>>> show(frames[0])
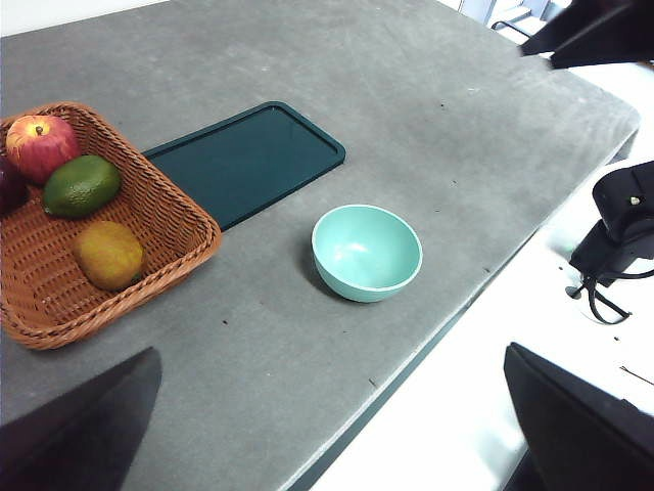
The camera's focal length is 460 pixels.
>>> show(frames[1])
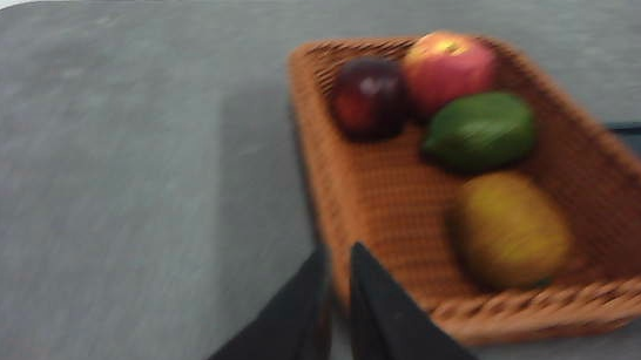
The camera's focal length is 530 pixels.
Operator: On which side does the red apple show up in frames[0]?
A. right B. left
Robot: B
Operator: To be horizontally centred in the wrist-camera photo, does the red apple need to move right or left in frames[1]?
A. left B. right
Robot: A
